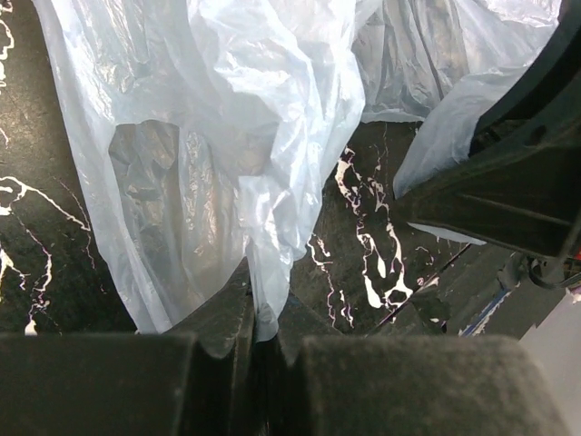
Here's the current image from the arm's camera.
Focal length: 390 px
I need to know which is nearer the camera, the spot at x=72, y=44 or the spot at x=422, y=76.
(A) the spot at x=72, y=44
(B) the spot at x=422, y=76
(A)
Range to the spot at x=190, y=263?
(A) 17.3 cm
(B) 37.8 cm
(A)
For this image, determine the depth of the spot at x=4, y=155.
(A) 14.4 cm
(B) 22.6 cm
(A)
